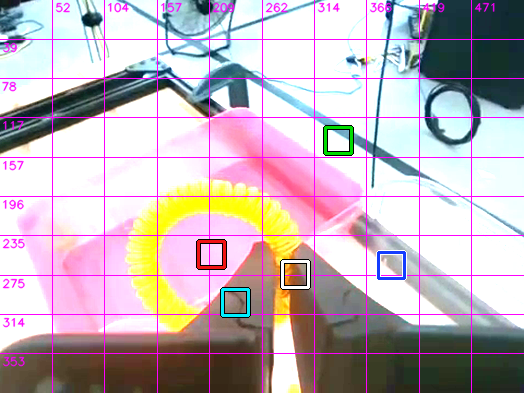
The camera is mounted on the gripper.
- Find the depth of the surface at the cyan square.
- 0.067 m
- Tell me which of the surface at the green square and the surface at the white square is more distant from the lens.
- The surface at the green square
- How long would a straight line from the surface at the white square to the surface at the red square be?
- 0.262 m
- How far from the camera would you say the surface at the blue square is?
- 0.320 m
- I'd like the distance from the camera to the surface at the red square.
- 0.338 m
